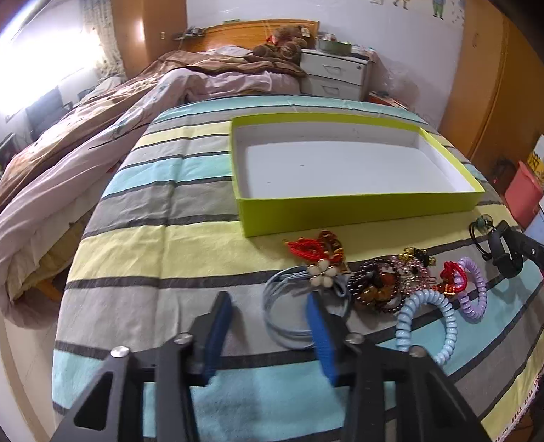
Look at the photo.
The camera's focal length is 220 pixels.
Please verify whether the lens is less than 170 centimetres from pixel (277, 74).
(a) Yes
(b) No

a

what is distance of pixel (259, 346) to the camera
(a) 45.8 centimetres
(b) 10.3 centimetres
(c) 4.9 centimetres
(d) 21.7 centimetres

b

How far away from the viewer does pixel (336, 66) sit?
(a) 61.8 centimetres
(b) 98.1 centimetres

b

